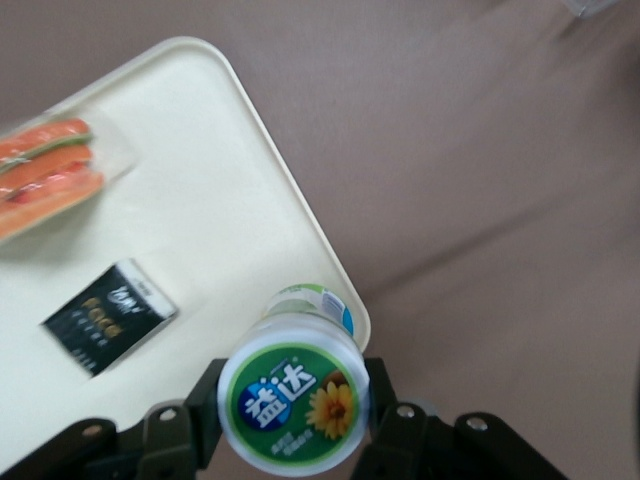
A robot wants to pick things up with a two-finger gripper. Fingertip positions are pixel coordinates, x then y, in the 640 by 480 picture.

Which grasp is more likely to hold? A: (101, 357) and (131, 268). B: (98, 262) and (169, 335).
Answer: B

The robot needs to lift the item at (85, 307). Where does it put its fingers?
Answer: [[81, 275], [150, 350]]

